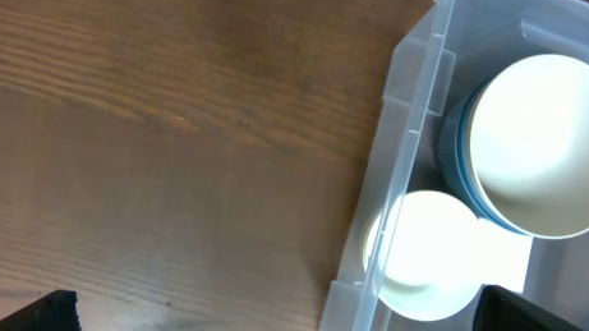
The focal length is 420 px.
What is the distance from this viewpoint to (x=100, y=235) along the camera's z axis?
0.395 meters

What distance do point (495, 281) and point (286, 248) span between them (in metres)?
0.243

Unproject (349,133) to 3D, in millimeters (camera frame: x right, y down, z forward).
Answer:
(60, -35, 462)

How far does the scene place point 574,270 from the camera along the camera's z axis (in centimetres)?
50.1

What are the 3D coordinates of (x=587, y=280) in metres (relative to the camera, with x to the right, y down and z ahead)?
(0.340, 0.134, 0.503)

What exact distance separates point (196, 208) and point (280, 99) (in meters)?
0.146

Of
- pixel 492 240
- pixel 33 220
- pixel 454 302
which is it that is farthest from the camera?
pixel 492 240

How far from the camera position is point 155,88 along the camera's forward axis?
0.414m

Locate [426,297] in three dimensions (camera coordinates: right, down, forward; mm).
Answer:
(131, 132, 424)

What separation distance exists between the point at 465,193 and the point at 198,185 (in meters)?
0.261

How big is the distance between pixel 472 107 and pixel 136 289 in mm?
362

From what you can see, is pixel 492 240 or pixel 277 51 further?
pixel 492 240

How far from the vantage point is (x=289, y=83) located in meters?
0.449

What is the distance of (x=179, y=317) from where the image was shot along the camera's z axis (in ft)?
1.341

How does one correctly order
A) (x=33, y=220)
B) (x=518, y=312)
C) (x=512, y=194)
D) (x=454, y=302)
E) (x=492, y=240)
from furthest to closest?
(x=492, y=240) > (x=512, y=194) > (x=454, y=302) > (x=33, y=220) > (x=518, y=312)

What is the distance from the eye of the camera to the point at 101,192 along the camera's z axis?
39.7 centimetres

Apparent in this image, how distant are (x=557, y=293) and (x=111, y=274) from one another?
497 mm

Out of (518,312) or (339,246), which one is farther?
(339,246)

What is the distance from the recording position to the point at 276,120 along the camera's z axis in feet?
1.453

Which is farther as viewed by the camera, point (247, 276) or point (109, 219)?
point (247, 276)

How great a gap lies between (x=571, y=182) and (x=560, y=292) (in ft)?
0.512

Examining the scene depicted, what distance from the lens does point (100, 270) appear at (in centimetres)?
39.3

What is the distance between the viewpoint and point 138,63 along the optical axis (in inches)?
16.21
